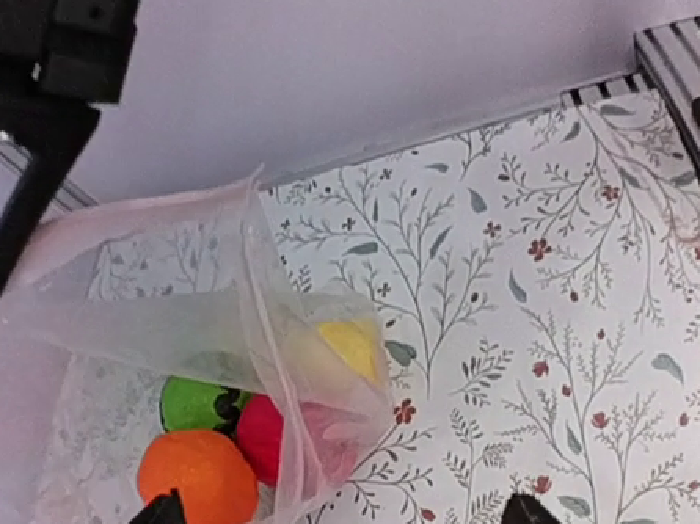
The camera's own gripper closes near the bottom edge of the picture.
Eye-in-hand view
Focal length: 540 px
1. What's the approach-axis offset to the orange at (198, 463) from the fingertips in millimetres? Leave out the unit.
138
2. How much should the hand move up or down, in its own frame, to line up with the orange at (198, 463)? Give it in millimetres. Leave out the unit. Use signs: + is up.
-140
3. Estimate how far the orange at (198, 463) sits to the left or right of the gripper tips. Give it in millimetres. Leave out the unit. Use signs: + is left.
81
